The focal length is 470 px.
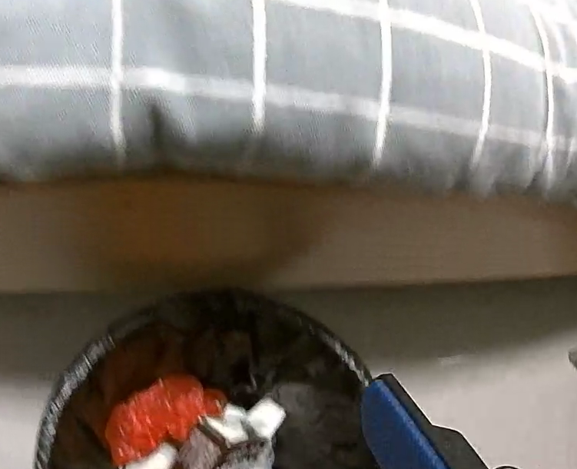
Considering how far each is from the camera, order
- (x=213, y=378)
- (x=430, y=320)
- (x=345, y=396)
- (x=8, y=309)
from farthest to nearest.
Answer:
(x=430, y=320), (x=8, y=309), (x=213, y=378), (x=345, y=396)

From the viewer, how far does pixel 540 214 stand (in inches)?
12.76

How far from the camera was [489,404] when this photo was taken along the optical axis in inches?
27.22

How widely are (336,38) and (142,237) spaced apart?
164 millimetres

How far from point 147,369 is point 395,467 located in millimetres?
355

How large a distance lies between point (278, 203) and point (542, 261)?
0.33 m

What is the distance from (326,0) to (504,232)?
0.26 m

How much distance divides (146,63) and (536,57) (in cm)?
17.7

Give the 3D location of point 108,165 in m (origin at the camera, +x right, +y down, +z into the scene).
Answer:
(-0.061, -0.024, 0.153)

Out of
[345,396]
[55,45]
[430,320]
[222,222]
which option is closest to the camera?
[55,45]

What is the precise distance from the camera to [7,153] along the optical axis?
13.1 centimetres

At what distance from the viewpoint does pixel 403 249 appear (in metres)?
0.34

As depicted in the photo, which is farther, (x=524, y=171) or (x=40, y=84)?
(x=524, y=171)

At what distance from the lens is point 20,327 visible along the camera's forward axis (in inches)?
20.57

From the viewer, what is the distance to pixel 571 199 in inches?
9.57

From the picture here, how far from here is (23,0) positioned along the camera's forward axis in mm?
120

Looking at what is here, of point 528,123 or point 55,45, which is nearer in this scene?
point 55,45

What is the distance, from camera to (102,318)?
560 millimetres

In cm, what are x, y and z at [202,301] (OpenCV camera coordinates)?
(-6.6, 5.2, 35.7)

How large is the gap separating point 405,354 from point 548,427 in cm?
35.5

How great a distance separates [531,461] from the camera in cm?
68.2

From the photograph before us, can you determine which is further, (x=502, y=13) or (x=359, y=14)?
(x=502, y=13)

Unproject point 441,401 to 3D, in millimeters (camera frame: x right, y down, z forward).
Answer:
(244, 245, 667)
